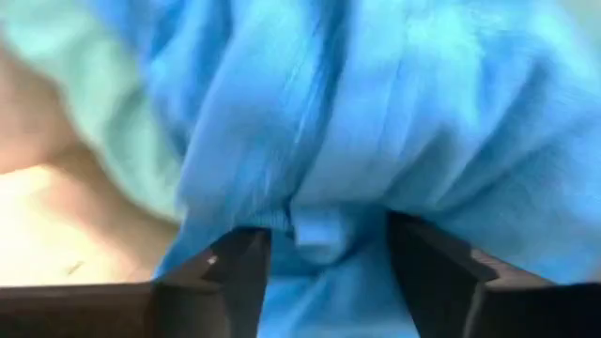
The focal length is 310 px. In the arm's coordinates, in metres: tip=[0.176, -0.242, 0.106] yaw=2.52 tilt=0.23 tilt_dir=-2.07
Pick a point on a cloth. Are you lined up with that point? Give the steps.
Cloth: pixel (319, 230)
Going straight down, the gripper lands at: (335, 222)
Offset right in the picture: about -0.007 m
Offset up in the picture: about 0.005 m, after correcting for the viewing angle (in raw pixels, the point is below the landing spot)
Picture right, in the arm's axes = (cos(yaw), sin(yaw)) = (cos(2.52), sin(2.52)) = (-0.813, 0.582)
Picture up, in the arm's axes = (-sin(yaw), cos(yaw)) = (-0.582, -0.813)
Move = offset right * picture right + offset up * picture up = -0.007 * (-0.813, 0.582) + 0.005 * (-0.582, -0.813) = (0.003, -0.008) m
Target = tip + move = (0.176, -0.242) + (0.003, -0.008) = (0.179, -0.250) m
Distance to move = sqrt(0.003^2 + (-0.008)^2) = 0.009 m
Lined up (within 0.02 m)? 0.009 < 0.02, so yes
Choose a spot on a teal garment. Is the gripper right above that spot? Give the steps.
Teal garment: pixel (376, 123)
Going straight down, the gripper lands at: (335, 222)
Offset right in the picture: about 0.006 m
Offset up in the picture: about 0.034 m
Picture right, in the arm's axes = (cos(yaw), sin(yaw)) = (cos(2.52), sin(2.52)) = (-0.813, 0.582)
Picture up, in the arm's axes = (-sin(yaw), cos(yaw)) = (-0.582, -0.813)
Move = offset right * picture right + offset up * picture up = 0.006 * (-0.813, 0.582) + 0.034 * (-0.582, -0.813) = (-0.025, -0.024) m
Target = tip + move = (0.176, -0.242) + (-0.025, -0.024) = (0.151, -0.266) m
Distance to move = sqrt((-0.025)^2 + (-0.024)^2) = 0.035 m
Lined up (within 0.02 m)? 0.035 >= 0.02, so no
